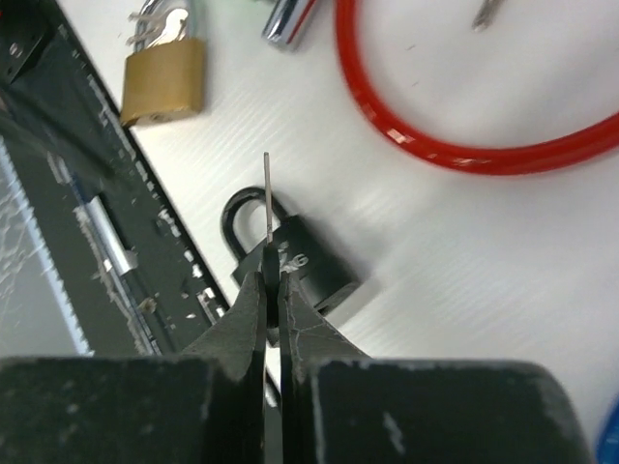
> Give me the depth of the spot at (60, 136). Give it in inches. A rough figure will do.
Approximately 4 inches.
> Give me the depth of the spot at (592, 166). Give it in inches. A rough figure will do.
Approximately 7 inches.
> Give me the depth of the spot at (215, 127). Give it in inches. A rough figure will do.
Approximately 11 inches.
